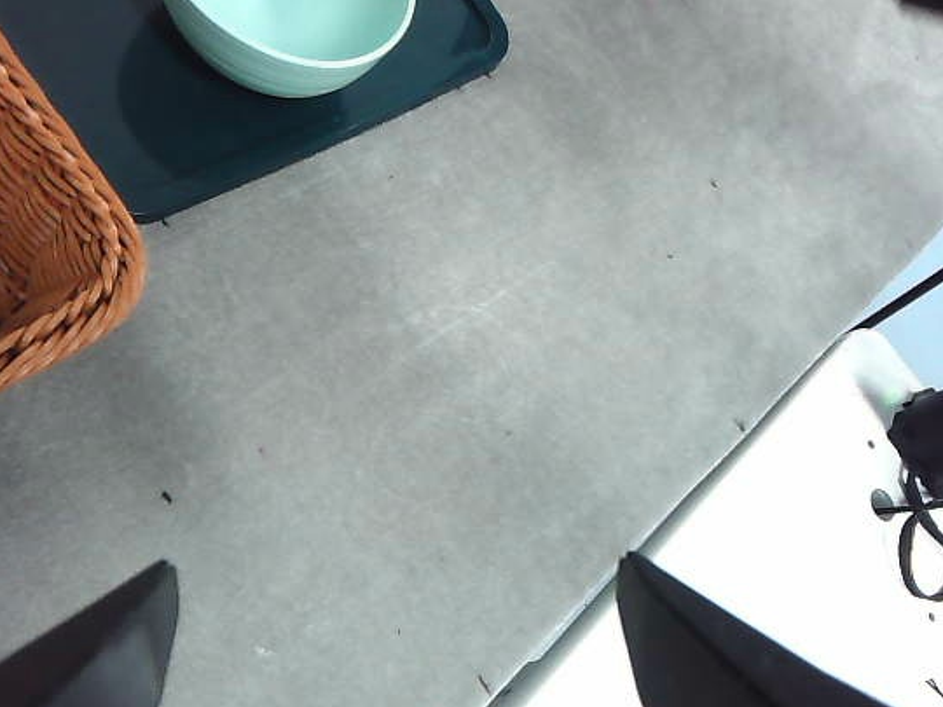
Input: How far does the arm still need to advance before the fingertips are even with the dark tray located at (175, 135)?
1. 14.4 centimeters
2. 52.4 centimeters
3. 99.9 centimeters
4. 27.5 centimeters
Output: 4
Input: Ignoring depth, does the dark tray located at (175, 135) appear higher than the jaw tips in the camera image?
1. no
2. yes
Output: 2
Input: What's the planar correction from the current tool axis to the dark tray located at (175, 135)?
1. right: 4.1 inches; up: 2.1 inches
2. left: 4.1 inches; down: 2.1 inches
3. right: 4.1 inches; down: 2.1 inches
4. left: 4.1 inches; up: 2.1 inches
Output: 4
